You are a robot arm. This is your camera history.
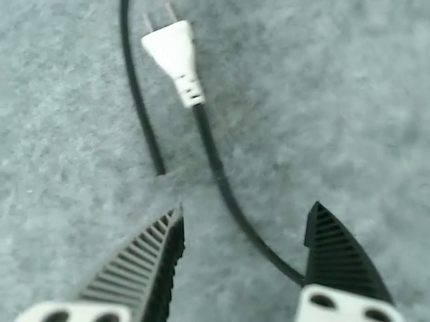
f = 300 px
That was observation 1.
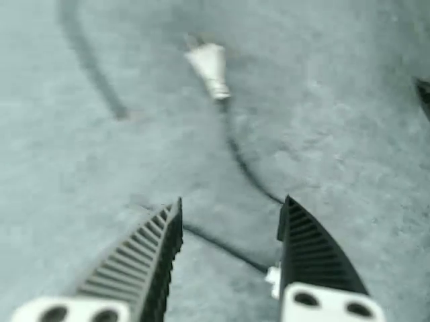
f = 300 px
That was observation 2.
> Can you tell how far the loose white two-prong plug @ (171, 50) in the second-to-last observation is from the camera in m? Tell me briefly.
0.150 m, roughly.
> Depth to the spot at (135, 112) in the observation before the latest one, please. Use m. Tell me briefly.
0.161 m.
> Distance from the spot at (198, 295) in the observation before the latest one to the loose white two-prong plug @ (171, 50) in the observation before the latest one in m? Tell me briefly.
approx 0.122 m
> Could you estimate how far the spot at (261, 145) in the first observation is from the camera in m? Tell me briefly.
Close to 0.154 m.
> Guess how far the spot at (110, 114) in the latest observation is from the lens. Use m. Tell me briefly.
Depth: 0.256 m.
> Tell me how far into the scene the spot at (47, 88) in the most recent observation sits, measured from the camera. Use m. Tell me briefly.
Roughly 0.261 m from the viewpoint.
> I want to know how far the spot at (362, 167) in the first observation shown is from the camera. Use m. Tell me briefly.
0.149 m or so.
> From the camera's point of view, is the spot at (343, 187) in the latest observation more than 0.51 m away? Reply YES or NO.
NO.
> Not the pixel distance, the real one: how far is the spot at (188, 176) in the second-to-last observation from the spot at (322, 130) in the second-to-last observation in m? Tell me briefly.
Approximately 0.071 m.
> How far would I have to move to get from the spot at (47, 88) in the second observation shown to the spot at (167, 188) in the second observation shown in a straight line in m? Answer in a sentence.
It comes to 0.133 m.
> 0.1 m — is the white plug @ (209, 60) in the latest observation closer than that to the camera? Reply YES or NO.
NO.
